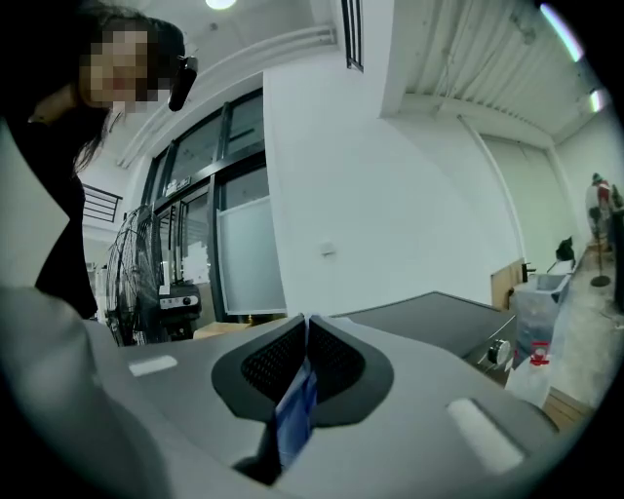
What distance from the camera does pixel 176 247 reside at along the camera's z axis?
5.716ft

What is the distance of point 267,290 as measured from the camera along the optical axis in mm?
1439

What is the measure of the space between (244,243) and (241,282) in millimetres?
430

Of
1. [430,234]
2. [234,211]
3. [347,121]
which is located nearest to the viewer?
[430,234]

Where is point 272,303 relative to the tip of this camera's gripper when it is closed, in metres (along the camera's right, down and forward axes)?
(-0.371, 0.534, 1.313)

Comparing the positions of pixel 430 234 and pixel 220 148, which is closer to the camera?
pixel 430 234

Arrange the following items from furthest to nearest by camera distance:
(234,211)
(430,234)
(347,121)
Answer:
(234,211)
(347,121)
(430,234)

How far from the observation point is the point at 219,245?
5.304 feet

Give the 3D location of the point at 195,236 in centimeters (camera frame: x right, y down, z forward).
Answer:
(-156.2, -13.0, 172.7)

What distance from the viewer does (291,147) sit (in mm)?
1193

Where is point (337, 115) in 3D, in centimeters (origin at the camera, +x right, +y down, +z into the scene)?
(27.4, -127.5, 115.3)

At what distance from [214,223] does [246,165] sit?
83.8 cm

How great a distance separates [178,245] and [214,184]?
1042mm

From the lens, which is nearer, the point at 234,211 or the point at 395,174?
the point at 395,174

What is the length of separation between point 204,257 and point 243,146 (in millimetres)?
1681

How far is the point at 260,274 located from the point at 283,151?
1.214 meters

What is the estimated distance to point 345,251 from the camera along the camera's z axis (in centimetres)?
101.1

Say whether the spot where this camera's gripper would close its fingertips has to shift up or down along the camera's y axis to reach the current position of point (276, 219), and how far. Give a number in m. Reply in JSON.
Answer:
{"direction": "up", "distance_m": 0.257}

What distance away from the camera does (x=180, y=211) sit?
6.032ft

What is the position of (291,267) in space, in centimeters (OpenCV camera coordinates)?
(-13.6, 15.8, 106.0)

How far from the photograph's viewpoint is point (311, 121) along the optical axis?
119.6 centimetres

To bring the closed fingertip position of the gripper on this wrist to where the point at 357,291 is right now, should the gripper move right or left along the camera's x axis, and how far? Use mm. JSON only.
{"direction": "right", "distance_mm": 334}

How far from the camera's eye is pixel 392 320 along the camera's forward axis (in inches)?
19.64

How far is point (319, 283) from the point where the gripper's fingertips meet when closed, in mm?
938

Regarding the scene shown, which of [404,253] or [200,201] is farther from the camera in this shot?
[200,201]

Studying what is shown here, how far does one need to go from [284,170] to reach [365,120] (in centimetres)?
91.8

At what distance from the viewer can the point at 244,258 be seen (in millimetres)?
1529
